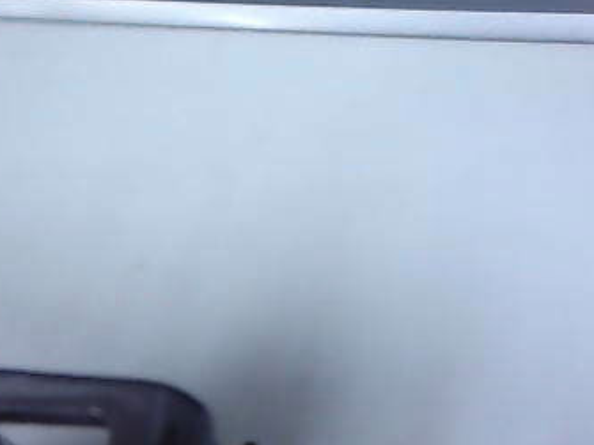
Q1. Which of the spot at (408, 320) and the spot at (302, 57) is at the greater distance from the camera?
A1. The spot at (302, 57)

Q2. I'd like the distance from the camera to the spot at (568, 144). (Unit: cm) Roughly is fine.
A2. 21 cm

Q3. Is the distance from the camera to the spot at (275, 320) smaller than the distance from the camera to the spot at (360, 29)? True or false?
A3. True

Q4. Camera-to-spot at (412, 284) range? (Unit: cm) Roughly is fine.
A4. 19 cm

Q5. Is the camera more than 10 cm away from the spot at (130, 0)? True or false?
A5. True

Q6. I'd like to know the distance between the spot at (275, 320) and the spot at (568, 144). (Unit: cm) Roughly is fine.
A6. 9 cm

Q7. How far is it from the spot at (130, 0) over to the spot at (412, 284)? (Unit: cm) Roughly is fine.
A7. 16 cm

